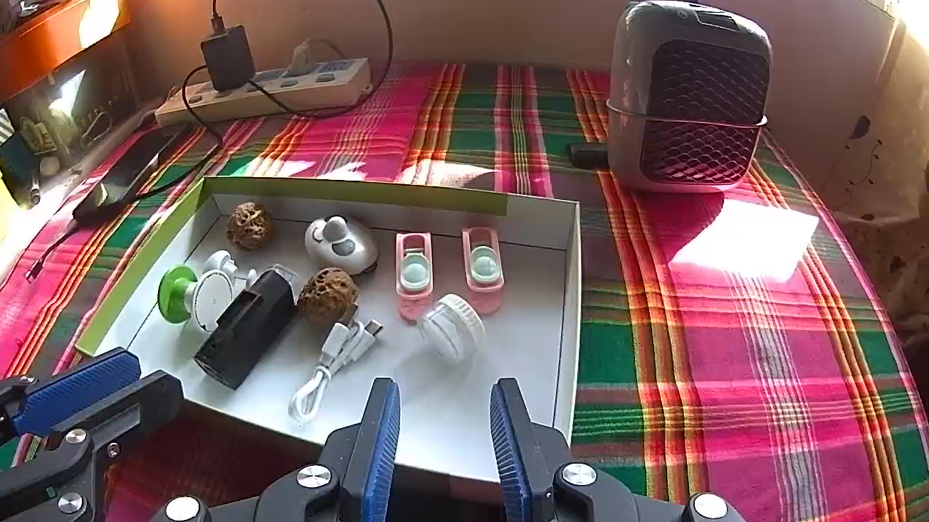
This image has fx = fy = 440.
Could the gripper sweep through the whole right half of the photo and hit the grey fan heater? Answer: yes
Suppose a robot must pull the grey fan heater, not push it, so it ends up further off-centre in the image. Which side of the grey fan heater should the gripper hold, right or left? Answer: right
